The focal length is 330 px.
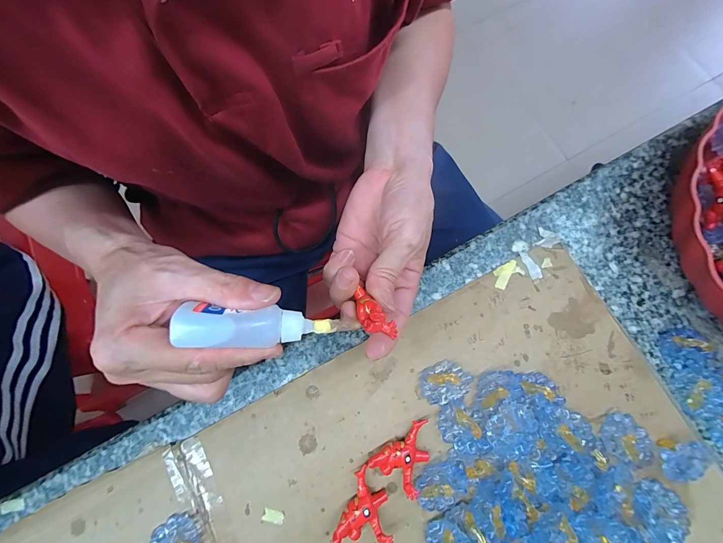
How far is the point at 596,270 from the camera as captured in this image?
0.882 ft

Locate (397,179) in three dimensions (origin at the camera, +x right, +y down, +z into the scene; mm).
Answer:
(25, -63, 226)

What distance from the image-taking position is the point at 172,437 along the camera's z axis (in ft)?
0.828

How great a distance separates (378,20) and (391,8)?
0.035ft

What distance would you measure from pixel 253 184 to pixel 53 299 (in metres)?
0.470

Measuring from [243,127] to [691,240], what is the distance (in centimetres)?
31.9

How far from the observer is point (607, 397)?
0.794ft

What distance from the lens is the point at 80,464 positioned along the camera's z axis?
250 millimetres

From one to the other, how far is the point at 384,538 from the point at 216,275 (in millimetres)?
205

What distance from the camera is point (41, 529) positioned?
0.235 m

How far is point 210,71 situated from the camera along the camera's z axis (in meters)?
0.168

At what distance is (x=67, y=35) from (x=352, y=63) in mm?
136

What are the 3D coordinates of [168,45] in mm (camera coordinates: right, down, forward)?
(-88, -103, 150)

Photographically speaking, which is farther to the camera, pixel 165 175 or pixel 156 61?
pixel 165 175

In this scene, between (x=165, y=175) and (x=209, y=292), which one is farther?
(x=165, y=175)

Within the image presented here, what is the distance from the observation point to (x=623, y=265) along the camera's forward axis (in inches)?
10.61

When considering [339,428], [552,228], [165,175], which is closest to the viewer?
[165,175]

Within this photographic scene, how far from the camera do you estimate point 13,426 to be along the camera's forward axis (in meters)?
0.426

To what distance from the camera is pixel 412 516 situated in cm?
23.1

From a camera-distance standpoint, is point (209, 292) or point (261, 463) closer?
point (209, 292)

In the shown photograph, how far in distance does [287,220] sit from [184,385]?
223 mm

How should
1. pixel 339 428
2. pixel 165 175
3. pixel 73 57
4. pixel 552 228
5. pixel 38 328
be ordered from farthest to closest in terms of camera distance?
pixel 38 328 > pixel 552 228 > pixel 339 428 > pixel 165 175 > pixel 73 57

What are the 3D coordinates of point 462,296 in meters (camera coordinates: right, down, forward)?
(0.082, 0.021, 0.265)
